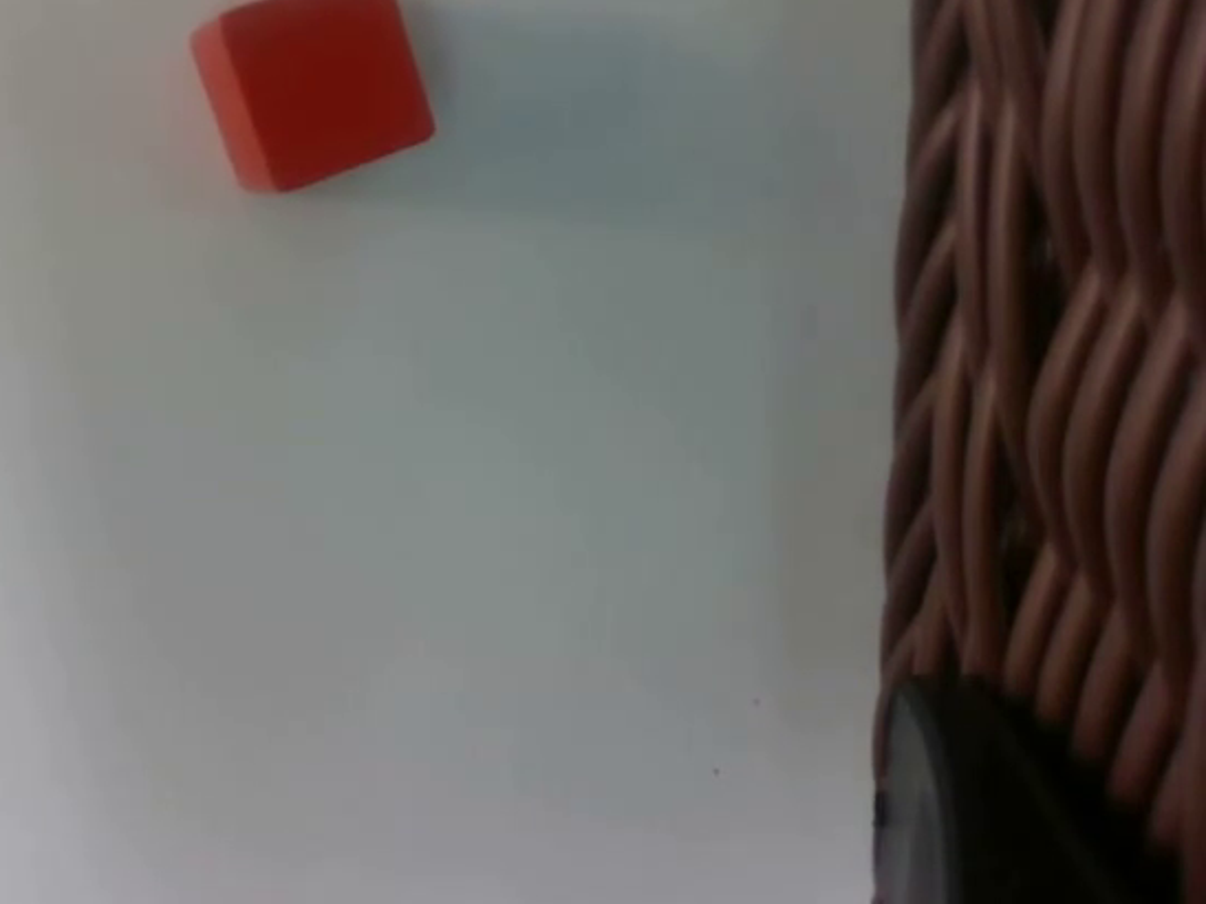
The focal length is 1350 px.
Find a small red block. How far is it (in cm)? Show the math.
Location: (311, 76)
Opposite edges: (215, 114), (413, 53)
Size in the image = sqrt((413 - 215)**2 + (114 - 53)**2) = 207 px
True size ~ 3.6 cm
Depth = focal length * true size / size in the image = 1350 * 3.6 / 207 = 23.5 cm
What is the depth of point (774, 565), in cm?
30.3
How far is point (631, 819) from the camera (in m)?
0.298
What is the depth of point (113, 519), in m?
0.245
